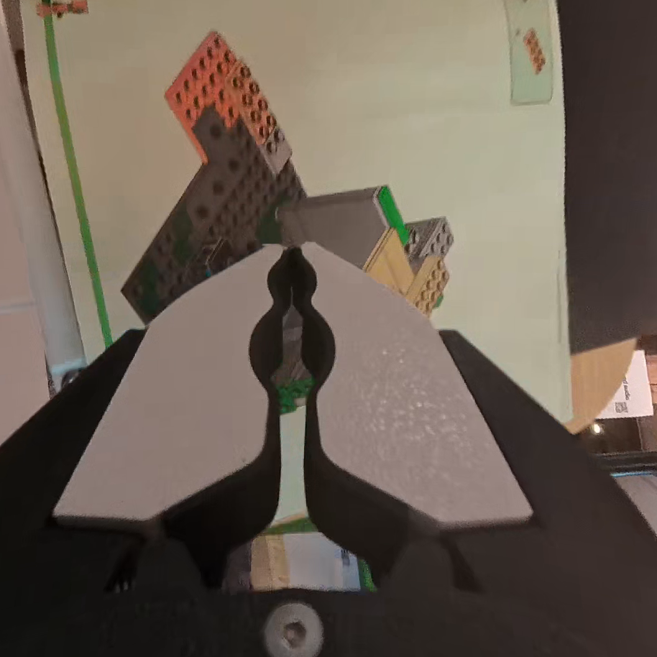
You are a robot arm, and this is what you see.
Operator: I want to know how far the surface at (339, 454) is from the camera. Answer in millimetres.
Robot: 74 mm.
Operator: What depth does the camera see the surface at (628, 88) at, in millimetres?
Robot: 198 mm.
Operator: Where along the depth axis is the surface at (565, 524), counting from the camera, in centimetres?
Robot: 6.8 cm.
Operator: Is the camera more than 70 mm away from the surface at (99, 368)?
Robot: Yes.
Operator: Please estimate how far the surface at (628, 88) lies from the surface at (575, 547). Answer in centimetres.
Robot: 20.1 cm.
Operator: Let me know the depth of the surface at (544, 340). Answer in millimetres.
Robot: 209 mm.
